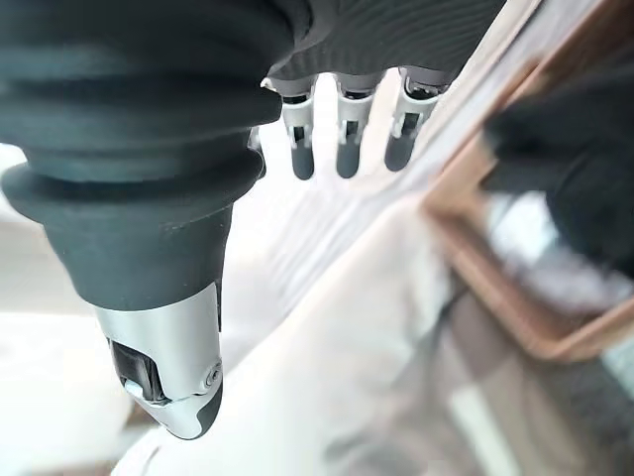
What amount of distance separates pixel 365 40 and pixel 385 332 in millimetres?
363

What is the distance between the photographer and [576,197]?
27.5 cm

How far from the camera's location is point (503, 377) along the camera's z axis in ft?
1.13

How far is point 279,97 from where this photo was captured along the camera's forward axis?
7.2 centimetres

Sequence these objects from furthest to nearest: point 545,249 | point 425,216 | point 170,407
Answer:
1. point 425,216
2. point 545,249
3. point 170,407

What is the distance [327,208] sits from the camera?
0.97 metres

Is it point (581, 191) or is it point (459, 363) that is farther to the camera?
point (459, 363)

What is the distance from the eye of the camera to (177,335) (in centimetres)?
7.7

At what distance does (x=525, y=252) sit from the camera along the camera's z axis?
360mm

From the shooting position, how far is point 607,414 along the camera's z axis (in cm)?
38.4

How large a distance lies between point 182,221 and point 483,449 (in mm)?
424

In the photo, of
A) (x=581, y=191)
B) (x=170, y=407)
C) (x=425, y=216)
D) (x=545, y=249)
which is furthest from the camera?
(x=425, y=216)

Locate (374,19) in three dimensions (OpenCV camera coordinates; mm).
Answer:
(19, -61, 81)

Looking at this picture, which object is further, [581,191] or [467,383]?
[467,383]

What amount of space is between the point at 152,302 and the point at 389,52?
97 millimetres

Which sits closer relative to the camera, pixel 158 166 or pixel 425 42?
pixel 158 166

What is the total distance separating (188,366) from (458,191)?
472 millimetres

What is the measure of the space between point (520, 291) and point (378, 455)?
24.7 centimetres

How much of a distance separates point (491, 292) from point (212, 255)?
0.35m

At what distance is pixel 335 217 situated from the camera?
3.056ft

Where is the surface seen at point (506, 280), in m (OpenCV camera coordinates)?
(0.245, 0.032, 0.377)

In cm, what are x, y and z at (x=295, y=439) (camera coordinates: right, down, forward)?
(-0.8, 22.7, 38.2)

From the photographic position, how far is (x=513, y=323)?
0.31 metres
